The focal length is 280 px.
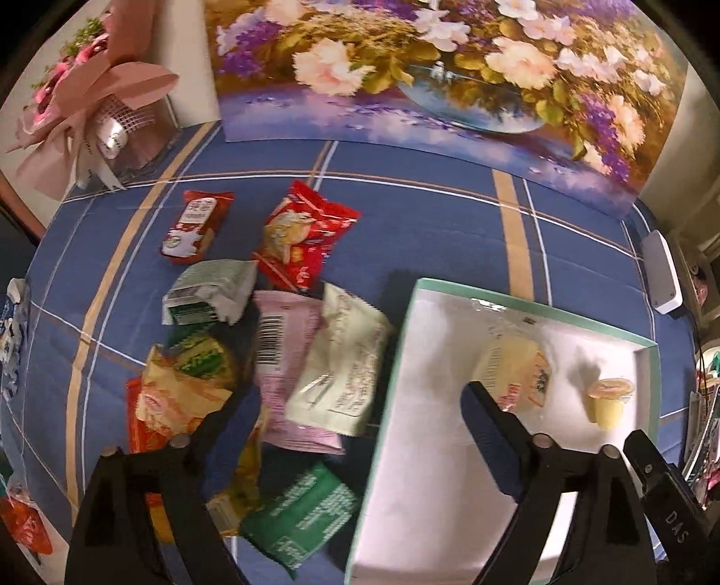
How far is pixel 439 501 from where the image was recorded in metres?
0.151

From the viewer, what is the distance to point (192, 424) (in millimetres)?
120

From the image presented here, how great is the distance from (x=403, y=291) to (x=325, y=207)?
8.6 cm

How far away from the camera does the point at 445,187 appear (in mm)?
257

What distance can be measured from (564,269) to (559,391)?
0.124 m

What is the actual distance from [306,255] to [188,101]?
0.394 m

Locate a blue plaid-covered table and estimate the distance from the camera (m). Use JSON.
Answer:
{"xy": [405, 225], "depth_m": 0.237}

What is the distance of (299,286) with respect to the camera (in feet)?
0.641

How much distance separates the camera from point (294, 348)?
15.9 centimetres

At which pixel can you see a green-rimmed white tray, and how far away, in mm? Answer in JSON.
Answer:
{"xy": [531, 307], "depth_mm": 177}

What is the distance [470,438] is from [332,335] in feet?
0.396

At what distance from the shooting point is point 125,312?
0.206 meters

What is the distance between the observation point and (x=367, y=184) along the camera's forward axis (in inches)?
10.12

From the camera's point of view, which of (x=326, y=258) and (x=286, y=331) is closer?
(x=286, y=331)

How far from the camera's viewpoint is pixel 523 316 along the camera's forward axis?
175mm

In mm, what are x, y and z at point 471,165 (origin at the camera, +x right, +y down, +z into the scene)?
(132, -167, 274)

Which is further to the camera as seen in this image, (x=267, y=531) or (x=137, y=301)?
(x=137, y=301)

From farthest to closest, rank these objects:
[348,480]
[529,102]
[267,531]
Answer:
1. [529,102]
2. [348,480]
3. [267,531]

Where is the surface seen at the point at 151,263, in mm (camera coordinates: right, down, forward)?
(-216, -48, 227)
